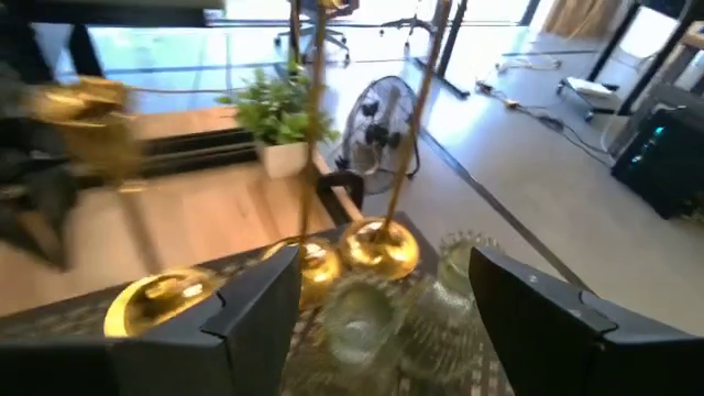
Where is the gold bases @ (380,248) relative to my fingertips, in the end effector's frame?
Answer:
right 7 millimeters, down 84 millimeters and forward 163 millimeters
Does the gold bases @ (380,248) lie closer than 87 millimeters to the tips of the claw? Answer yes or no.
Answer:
no
